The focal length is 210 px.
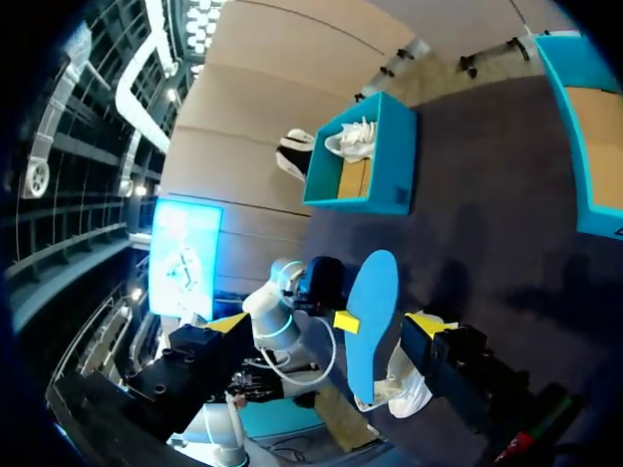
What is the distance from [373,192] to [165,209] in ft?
5.798

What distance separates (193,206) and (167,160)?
22.55 inches

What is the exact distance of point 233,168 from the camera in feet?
6.091

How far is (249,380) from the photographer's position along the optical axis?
1095 millimetres

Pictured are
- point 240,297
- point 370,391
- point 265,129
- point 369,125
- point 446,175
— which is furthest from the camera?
point 240,297

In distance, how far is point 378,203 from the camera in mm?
439

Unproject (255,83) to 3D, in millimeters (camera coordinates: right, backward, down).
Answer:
(-612, -1718, -1562)

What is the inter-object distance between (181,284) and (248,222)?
89.1 cm

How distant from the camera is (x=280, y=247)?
7.263 feet

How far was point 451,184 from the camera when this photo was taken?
37.8cm

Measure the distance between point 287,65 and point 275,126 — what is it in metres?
0.708

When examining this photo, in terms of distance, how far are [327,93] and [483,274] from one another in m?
2.451

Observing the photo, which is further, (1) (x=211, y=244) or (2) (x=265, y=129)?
(2) (x=265, y=129)

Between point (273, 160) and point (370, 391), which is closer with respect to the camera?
point (370, 391)

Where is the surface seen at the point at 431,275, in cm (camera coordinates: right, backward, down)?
(26.2, -40.2, 9.1)

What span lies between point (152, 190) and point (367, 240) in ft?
19.817

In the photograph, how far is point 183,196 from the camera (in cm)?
170.3

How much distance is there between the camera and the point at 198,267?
1.655 metres

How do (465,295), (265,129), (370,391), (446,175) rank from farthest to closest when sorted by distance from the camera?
(265,129)
(446,175)
(465,295)
(370,391)

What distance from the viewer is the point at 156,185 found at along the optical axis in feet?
14.710

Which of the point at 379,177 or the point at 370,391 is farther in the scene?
the point at 379,177

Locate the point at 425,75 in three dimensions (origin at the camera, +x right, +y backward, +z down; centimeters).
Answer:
(95.4, -124.6, -141.8)

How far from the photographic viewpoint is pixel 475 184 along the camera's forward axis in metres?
0.320
